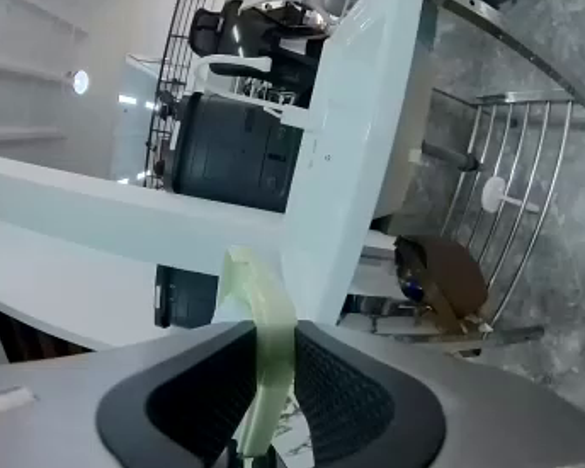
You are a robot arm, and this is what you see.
<question>distance camera the spot at x=240, y=102
Give it in m.</question>
<answer>Maybe 1.04m.</answer>
<question>distance camera the spot at x=84, y=50
Give it in m.</question>
<answer>Maybe 3.76m.</answer>
<question>distance camera the spot at x=329, y=29
Give it in m.</question>
<answer>Maybe 1.23m.</answer>
<question>distance camera the spot at x=101, y=82
Give it in m.</question>
<answer>Maybe 4.15m.</answer>
